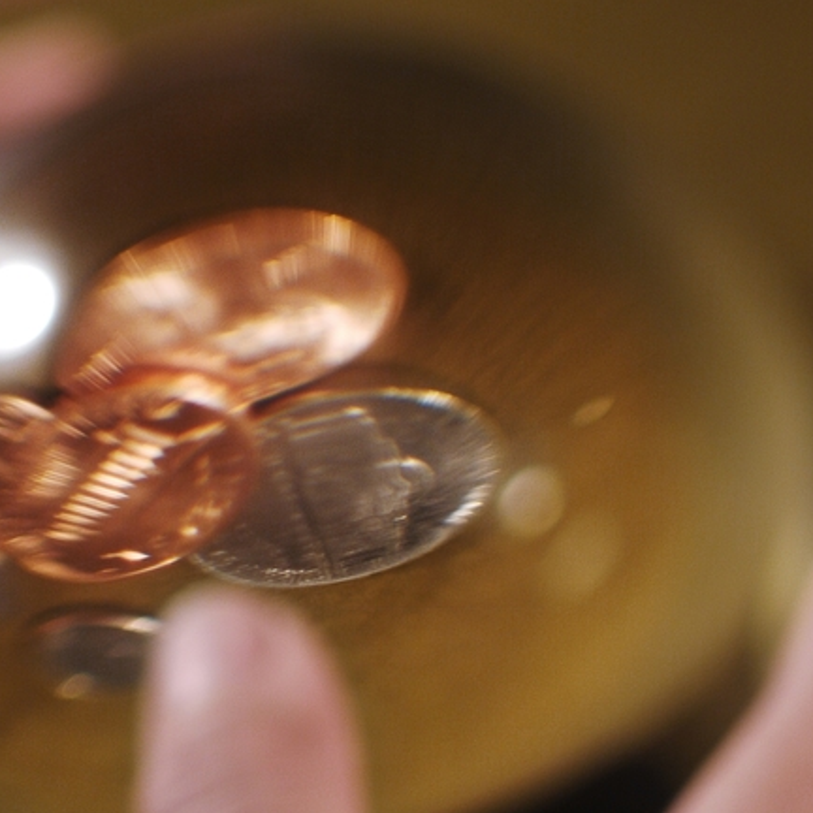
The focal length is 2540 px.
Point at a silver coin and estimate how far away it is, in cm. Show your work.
Location: (358, 488)
Endpoints: (196, 557), (492, 428)
Size in the image = sqrt((492 - 196)^2 + (557 - 428)^2) = 323 px
Real size ≈ 1.9 cm
Distance from the camera = focal length * real size / size in the image = 2540 * 1.9 / 323 = 14.9 cm
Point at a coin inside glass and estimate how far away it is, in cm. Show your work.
Location: (239, 302)
Endpoints: (66, 334), (405, 271)
Size in the image = sqrt((405 - 66)^2 + (334 - 271)^2) = 345 px
Real size ≈ 2.1 cm
Distance from the camera = focal length * real size / size in the image = 2540 * 2.1 / 345 = 15.5 cm
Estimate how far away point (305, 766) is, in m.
0.156
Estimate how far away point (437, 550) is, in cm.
15.1
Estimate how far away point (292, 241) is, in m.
0.156
